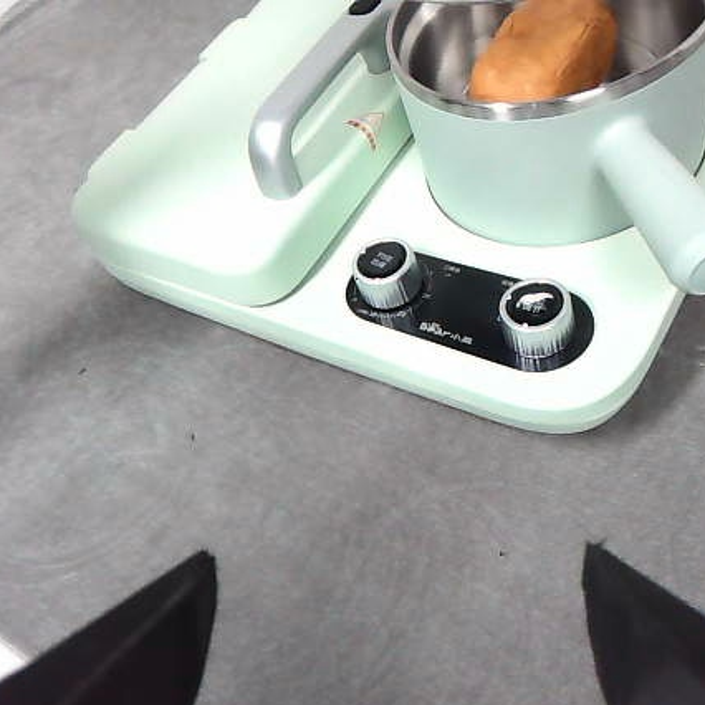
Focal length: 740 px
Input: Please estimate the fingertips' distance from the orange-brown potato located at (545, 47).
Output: 29.4 centimeters
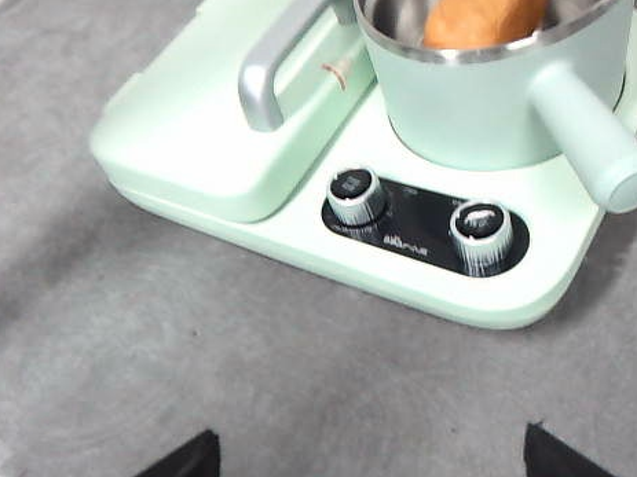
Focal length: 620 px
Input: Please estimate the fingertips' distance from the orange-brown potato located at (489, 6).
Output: 29.0 centimeters
